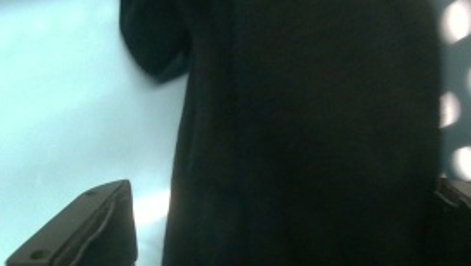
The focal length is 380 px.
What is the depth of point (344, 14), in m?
0.09
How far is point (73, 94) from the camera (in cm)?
15.4
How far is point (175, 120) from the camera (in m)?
0.15
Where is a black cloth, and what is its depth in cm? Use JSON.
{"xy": [344, 99], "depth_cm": 9.1}
